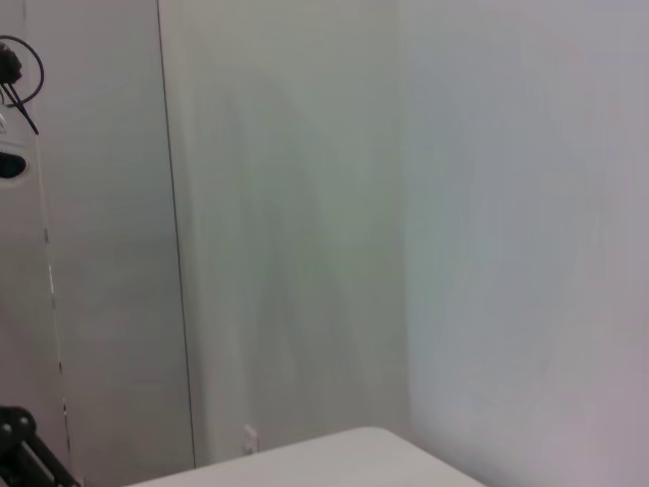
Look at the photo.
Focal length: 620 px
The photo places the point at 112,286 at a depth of 1384 millimeters.
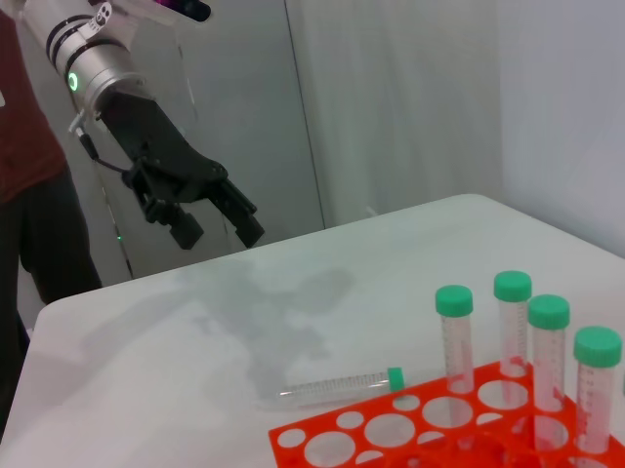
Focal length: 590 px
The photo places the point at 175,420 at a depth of 537 millimeters.
